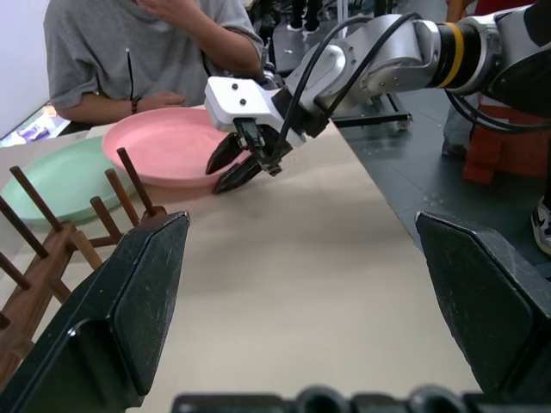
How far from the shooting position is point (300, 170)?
413 mm

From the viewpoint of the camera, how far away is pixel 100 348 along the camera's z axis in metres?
0.061

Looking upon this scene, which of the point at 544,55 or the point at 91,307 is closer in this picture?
the point at 91,307

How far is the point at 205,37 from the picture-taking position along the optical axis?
77.5 cm

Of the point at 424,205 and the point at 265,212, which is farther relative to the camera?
the point at 424,205

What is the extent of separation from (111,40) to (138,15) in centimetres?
8.9

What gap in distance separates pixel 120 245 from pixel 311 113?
29.0 cm

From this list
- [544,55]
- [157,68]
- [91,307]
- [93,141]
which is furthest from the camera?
[157,68]

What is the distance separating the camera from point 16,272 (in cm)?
24.8

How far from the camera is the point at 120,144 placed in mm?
429

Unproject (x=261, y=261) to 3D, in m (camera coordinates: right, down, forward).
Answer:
(-0.013, 0.048, 0.307)

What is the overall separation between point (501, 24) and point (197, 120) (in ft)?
1.267

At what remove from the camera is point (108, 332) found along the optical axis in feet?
0.197

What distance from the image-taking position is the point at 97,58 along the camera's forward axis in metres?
0.817

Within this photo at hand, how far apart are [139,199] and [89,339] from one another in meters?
0.367

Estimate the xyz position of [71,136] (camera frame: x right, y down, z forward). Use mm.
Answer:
(-385, -135, 634)

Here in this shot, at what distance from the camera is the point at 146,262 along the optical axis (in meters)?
0.071

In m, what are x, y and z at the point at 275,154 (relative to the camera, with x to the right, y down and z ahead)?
(0.000, -0.052, 0.334)

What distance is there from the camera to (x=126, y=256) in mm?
70

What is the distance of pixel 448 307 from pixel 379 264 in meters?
0.206

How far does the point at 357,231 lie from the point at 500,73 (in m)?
0.194

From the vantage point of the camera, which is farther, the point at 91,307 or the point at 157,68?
the point at 157,68

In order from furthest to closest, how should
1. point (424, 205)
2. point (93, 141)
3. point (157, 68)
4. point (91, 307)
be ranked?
point (424, 205)
point (157, 68)
point (93, 141)
point (91, 307)
